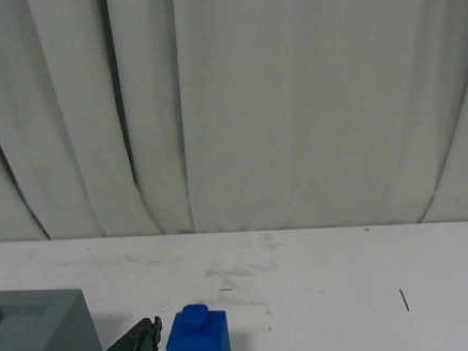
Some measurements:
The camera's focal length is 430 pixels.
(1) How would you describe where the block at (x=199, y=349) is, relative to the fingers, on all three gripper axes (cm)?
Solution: left 7.3, down 19.0, forward 17.2
